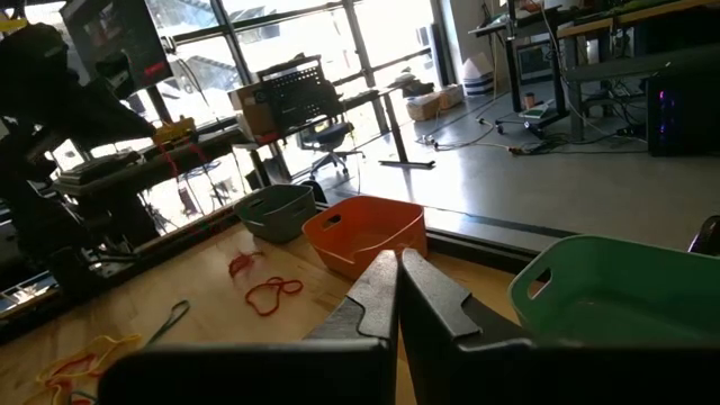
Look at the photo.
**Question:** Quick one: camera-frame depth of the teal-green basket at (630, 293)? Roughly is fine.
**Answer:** About 0.3 m from the camera.

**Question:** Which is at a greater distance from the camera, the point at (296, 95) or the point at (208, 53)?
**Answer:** The point at (208, 53) is further.

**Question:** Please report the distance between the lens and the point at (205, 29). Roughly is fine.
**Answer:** The point at (205, 29) sits about 3.4 m away.

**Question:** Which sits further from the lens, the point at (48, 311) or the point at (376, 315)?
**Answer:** The point at (48, 311) is further away.

